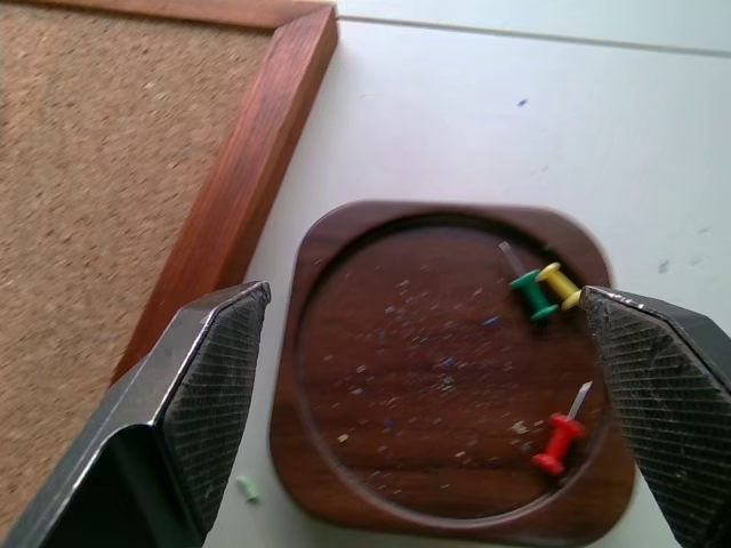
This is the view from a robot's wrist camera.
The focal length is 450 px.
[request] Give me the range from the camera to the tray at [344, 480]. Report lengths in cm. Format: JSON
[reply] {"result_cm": 11.0}
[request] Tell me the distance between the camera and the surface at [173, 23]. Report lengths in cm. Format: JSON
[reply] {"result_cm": 18.7}
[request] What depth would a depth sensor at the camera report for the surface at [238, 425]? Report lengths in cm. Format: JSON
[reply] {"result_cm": 8.2}
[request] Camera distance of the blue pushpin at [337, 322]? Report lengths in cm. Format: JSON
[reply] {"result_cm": null}
